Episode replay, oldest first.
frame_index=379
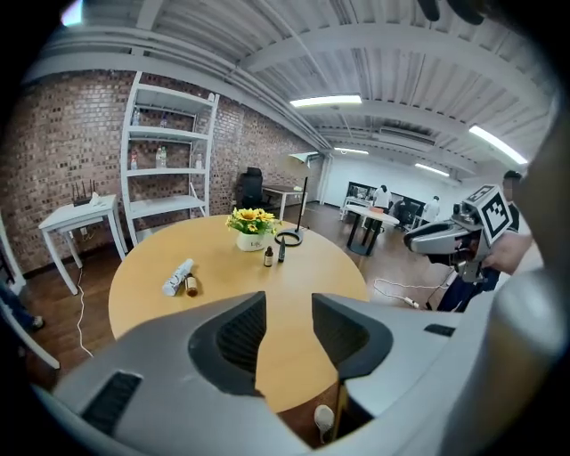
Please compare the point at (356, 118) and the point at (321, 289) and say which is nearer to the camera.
the point at (321, 289)
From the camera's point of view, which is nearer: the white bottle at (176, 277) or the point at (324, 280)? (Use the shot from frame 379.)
the white bottle at (176, 277)
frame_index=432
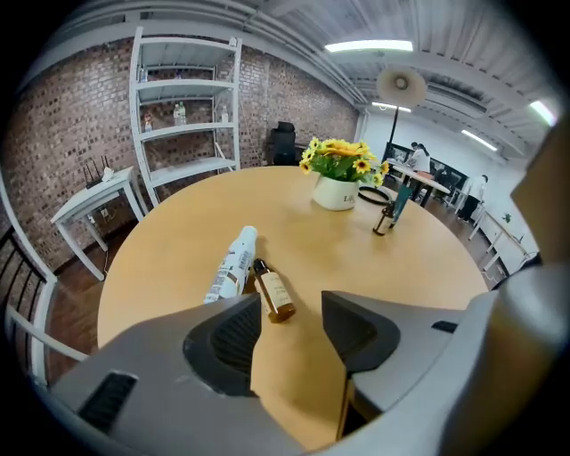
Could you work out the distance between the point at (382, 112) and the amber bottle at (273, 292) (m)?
6.29m
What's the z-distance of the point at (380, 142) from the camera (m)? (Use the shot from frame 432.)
4.00m
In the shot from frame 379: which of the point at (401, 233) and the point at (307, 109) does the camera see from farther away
the point at (401, 233)
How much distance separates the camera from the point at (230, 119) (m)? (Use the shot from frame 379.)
1.98m
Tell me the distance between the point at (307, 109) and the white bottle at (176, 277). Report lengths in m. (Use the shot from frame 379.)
3.82m
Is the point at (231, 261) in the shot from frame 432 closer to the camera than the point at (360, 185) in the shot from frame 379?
yes
